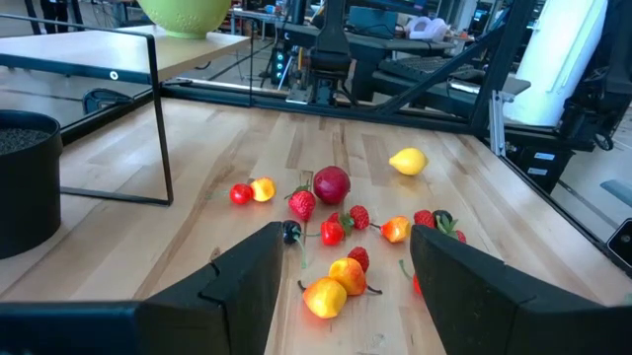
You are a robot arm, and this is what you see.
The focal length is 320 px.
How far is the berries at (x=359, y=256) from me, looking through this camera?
approx. 304 mm
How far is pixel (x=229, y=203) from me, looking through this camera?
approx. 393 mm
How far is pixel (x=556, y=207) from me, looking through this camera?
approx. 497 mm
